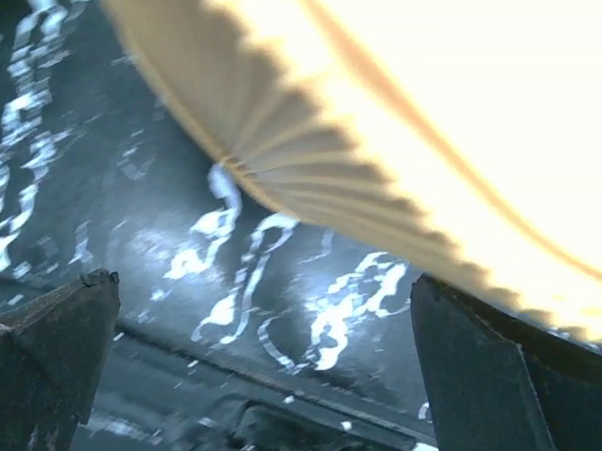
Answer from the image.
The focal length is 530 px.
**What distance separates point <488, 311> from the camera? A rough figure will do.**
0.11 m

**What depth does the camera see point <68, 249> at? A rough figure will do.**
0.34 m

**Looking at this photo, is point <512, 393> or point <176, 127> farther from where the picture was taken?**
point <176, 127>

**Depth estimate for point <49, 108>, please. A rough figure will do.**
0.33 m

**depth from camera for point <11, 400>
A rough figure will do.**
0.09 m

